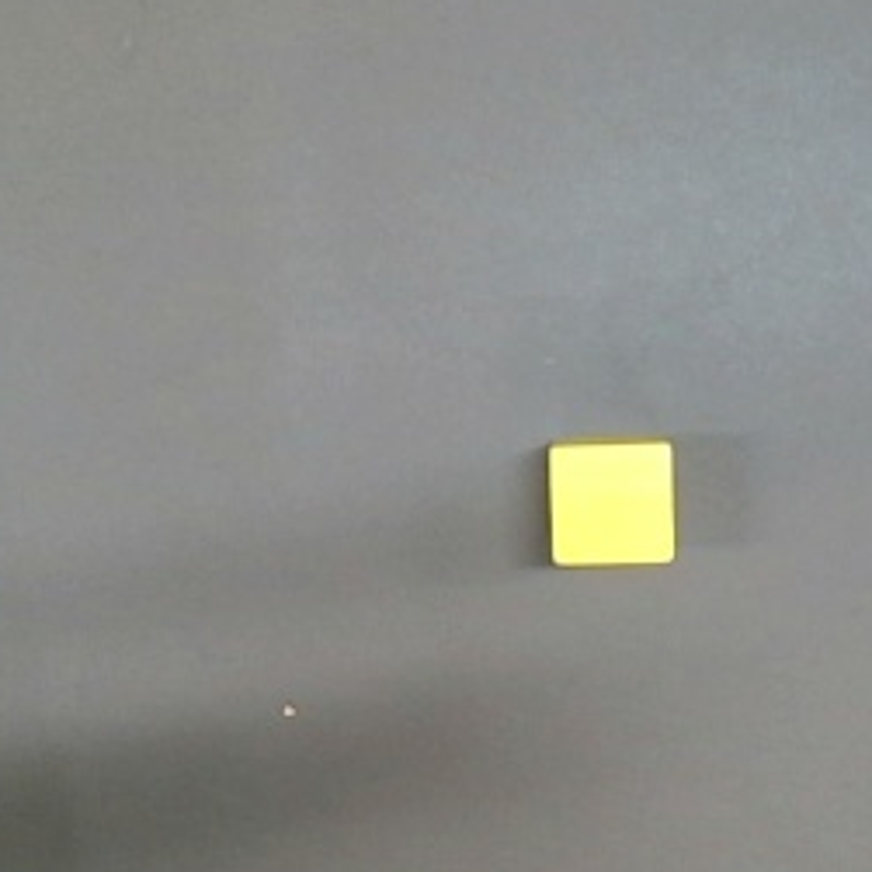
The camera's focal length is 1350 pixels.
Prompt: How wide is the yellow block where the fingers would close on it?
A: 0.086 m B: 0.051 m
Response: B

